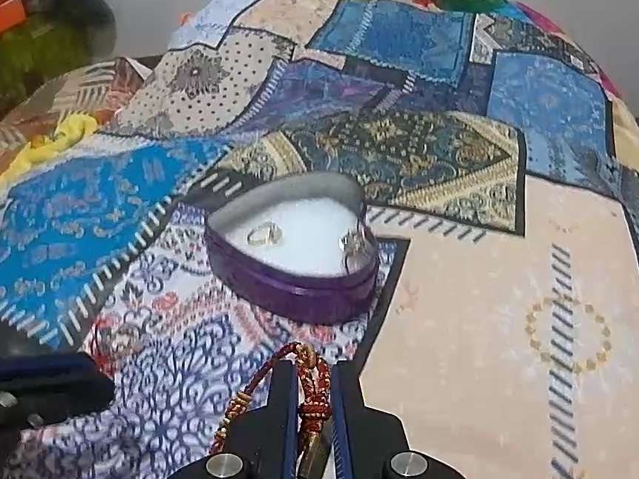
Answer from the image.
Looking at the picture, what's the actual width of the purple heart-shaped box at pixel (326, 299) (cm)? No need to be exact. 9 cm
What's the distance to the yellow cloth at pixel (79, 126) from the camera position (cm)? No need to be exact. 68 cm
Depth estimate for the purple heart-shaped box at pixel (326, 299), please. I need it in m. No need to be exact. 0.23 m
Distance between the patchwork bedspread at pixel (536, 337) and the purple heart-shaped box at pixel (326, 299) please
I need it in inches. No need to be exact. 5 in
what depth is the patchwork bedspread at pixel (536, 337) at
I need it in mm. 224 mm
